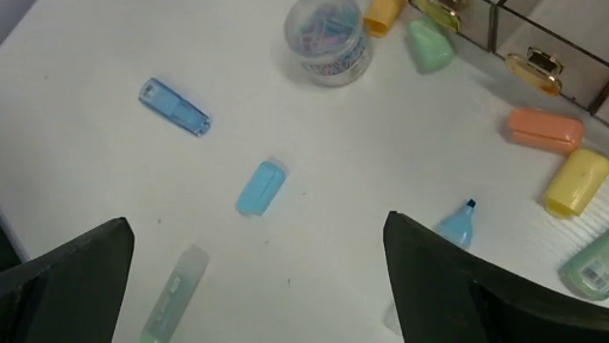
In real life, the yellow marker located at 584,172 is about 4.6 cm long.
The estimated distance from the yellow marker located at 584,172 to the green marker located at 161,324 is 32.8 cm.
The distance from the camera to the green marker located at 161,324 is 38.5 cm.
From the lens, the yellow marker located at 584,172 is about 29.3 cm away.
